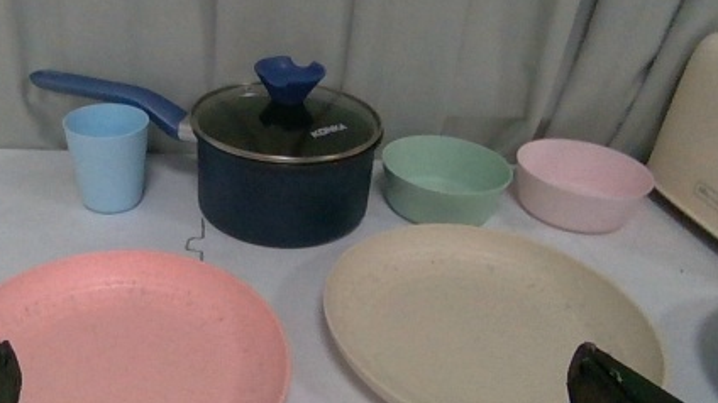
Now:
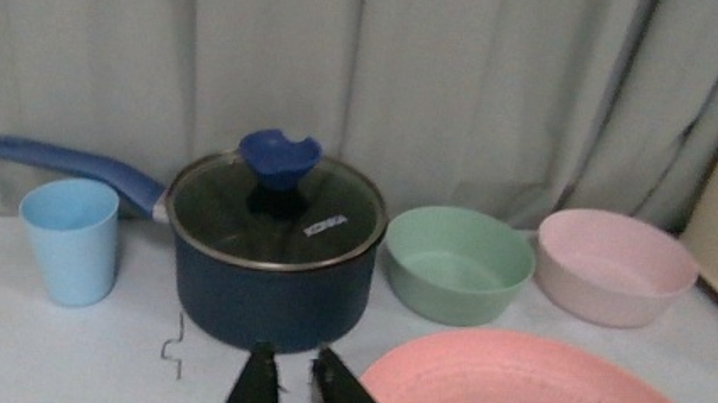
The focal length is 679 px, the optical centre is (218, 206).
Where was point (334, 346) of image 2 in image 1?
[337, 242]
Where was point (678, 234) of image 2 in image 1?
[645, 161]
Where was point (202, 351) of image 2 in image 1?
[220, 245]
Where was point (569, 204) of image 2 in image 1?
[546, 135]
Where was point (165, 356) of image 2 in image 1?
[188, 248]
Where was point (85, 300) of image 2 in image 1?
[117, 208]
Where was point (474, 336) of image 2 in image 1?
[457, 226]
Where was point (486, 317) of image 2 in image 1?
[469, 221]
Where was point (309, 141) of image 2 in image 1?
[314, 64]
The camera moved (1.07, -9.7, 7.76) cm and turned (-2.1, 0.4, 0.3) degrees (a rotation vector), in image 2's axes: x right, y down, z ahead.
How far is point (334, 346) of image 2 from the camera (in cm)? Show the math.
Match in image 1: (337, 242)
Lens distortion: small
With the camera's turn undone = (337, 242) rotated by (2.1, -0.4, -0.3) degrees = (332, 216)
Parallax in y = 216 - 346 = -130 px
Pixels from centre = 216 - 206 = 10 px
Depth = (focal length · move down - pixels from centre · move ahead) / parallax = (679 · (-9.7) - 10 · 7.76) / (-130) = (-6586.3 - 77.6) / (-130) = -6663.9 / (-130) = 51.3 cm
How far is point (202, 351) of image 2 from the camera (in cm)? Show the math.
Match in image 1: (220, 245)
Lens distortion: small
With the camera's turn undone = (220, 245) rotated by (2.1, -0.4, -0.3) degrees = (215, 220)
Parallax in y = 220 - 351 = -131 px
Pixels from centre = 220 - 206 = 14 px
Depth = (focal length · move down - pixels from centre · move ahead) / parallax = (679 · (-9.7) - 14 · 7.76) / (-131) = (-6586.3 - 108.64) / (-131) = -6694.94 / (-131) = 51.1 cm
